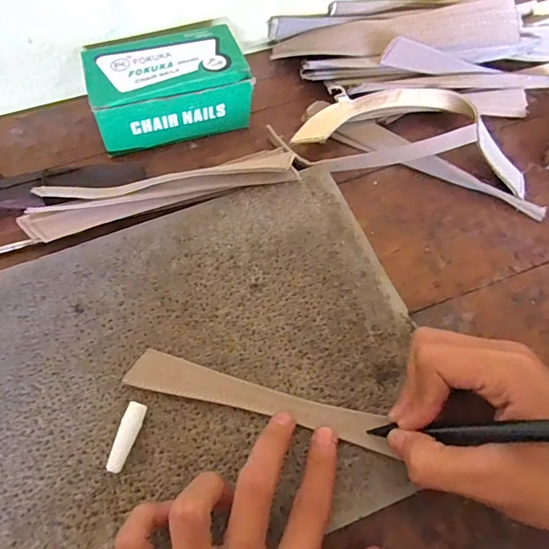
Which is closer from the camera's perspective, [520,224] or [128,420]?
[128,420]

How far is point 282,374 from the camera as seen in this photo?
28.3 cm

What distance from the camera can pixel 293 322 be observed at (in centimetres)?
29.7

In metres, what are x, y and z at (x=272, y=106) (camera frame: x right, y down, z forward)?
(-0.002, -0.146, 0.395)

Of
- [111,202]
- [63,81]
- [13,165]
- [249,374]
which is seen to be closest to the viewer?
[249,374]

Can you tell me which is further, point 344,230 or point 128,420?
point 344,230

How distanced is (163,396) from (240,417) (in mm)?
46

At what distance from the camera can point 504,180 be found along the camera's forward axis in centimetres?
36.4

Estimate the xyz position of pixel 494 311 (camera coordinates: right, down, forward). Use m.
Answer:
(0.151, 0.025, 0.329)

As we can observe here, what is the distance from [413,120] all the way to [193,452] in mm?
315

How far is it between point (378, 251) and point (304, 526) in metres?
0.193

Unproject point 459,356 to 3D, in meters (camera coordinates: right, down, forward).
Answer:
(0.087, 0.038, 0.224)

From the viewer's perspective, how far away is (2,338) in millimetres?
276

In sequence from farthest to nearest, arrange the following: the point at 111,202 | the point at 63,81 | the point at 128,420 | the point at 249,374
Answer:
1. the point at 63,81
2. the point at 111,202
3. the point at 249,374
4. the point at 128,420

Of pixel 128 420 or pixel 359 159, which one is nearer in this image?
pixel 128 420

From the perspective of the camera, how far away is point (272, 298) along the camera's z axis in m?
0.303

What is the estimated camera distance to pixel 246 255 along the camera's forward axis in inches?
12.41

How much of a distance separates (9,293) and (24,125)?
163 millimetres

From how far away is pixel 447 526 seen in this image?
269mm

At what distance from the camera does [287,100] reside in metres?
0.399

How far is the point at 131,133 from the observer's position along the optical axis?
1.121 feet

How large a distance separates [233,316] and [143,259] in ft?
0.239

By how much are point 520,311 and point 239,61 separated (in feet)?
0.889
